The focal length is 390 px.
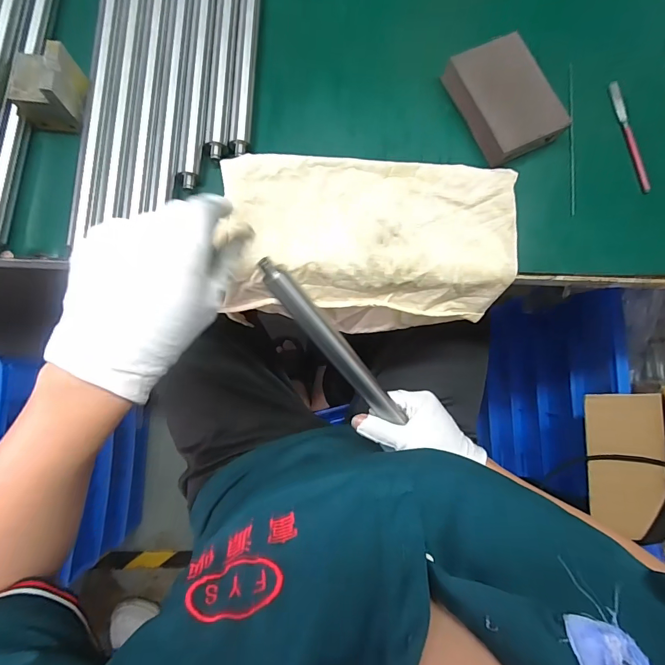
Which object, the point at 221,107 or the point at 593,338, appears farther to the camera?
the point at 593,338

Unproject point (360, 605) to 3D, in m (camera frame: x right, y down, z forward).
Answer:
(0.013, 0.131, 0.188)

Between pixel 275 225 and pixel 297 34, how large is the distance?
18.8 centimetres

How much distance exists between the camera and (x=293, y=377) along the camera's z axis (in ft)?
2.56

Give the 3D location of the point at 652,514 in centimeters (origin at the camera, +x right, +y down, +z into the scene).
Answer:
(40.1, 22.8, 49.3)

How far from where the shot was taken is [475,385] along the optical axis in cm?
50.4

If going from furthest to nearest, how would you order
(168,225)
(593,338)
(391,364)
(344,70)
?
(593,338) > (391,364) > (344,70) > (168,225)

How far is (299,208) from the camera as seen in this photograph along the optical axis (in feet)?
1.07

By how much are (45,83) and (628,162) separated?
47.5 cm

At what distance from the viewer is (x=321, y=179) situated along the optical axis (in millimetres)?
327

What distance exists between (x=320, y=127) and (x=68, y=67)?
200 mm

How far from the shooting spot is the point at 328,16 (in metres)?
0.36

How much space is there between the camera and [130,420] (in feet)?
2.91

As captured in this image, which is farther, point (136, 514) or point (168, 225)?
point (136, 514)

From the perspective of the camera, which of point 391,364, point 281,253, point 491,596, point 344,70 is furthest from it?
point 391,364

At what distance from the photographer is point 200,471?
17.36 inches

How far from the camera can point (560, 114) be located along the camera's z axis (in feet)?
1.07

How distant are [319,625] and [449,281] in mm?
255

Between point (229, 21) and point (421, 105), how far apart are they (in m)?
0.18

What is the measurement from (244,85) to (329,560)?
358mm

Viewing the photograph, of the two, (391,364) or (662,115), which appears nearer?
(662,115)

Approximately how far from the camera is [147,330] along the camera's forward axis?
0.21m

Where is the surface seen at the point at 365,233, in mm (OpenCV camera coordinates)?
(27, -83, 328)
